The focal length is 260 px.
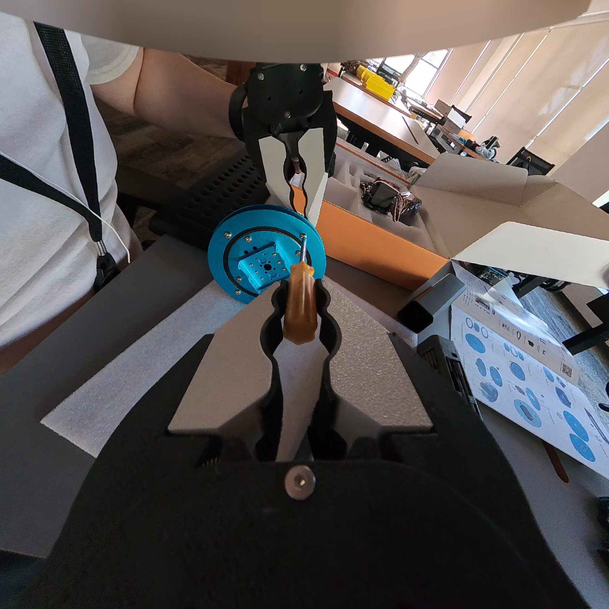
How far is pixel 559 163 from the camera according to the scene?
3877mm

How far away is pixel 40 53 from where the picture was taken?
0.182 metres

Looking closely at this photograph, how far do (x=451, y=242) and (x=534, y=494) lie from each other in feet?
1.210

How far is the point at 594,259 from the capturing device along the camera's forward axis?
1.306ft

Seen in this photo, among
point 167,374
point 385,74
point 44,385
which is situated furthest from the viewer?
point 385,74

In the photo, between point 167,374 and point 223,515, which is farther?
point 167,374

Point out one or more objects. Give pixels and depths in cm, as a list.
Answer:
- open orange box (372, 244): 40.9 cm
- screwdriver (299, 310): 12.7 cm

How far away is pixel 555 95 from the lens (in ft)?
14.106

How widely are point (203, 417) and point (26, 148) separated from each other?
0.818 feet

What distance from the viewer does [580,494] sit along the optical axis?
32.3 centimetres

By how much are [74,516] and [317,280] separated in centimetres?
11.4

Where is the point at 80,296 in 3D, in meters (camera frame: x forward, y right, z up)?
(0.238, -0.209, 0.008)

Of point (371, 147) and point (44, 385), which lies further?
point (371, 147)

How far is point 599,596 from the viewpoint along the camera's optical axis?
9.80 inches

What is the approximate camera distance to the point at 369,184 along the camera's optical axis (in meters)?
0.561

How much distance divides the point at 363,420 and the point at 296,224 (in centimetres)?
20.0

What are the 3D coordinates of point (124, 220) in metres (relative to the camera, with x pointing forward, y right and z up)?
(0.313, -0.221, 0.102)

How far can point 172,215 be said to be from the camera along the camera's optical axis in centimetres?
32.5
